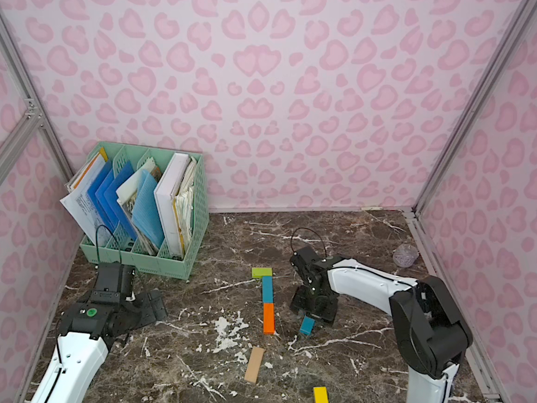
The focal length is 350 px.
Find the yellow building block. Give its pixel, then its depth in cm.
(322, 399), 82.3 cm
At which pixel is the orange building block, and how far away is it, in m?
(268, 308), 0.978 m
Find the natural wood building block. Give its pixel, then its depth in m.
(255, 360), 0.886 m
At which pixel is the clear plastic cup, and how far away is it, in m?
(404, 256), 1.047 m
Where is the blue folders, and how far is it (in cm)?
(105, 186), 98.9 cm
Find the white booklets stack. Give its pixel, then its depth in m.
(173, 190), 0.907 m
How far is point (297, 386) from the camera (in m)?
0.851
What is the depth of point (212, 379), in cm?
86.6
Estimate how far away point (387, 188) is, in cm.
121.3
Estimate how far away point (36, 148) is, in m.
0.986
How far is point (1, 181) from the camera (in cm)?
78.6
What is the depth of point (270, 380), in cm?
86.3
